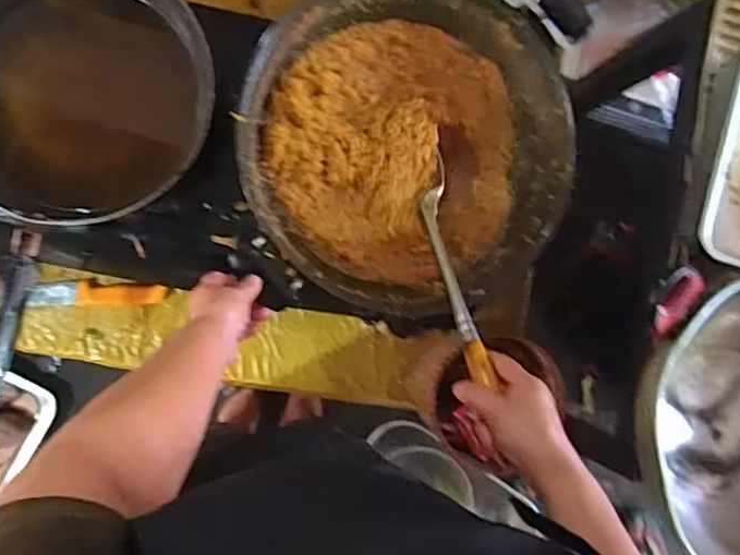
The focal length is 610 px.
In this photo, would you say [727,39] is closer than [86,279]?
Yes

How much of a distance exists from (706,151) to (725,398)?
29.9cm

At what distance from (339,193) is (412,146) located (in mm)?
102

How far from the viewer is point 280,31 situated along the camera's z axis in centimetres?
67.7

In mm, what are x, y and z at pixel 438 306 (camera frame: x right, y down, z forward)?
(82, 35, 755)

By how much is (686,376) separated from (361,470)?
563 millimetres

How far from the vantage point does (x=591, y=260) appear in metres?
1.154

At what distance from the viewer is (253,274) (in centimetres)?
65.4

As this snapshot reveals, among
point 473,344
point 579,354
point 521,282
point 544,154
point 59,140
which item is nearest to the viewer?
point 473,344

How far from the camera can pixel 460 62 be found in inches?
30.78

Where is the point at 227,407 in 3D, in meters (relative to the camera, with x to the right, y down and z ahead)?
(-0.281, 0.254, 1.186)

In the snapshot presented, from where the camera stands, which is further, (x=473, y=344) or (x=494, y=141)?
(x=494, y=141)

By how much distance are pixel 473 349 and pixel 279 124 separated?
340 mm

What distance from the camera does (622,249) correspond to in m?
1.103

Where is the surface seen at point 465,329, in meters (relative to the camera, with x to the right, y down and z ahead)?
(0.095, 0.052, 0.627)

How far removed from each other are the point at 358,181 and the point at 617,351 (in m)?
0.635

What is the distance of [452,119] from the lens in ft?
2.603

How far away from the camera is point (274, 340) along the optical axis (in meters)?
0.918

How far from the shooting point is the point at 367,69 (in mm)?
746

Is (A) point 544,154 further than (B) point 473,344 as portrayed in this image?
Yes

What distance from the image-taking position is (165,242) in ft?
2.632

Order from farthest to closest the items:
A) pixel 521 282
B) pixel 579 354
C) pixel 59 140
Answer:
1. pixel 579 354
2. pixel 521 282
3. pixel 59 140

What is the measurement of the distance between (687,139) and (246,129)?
535 millimetres
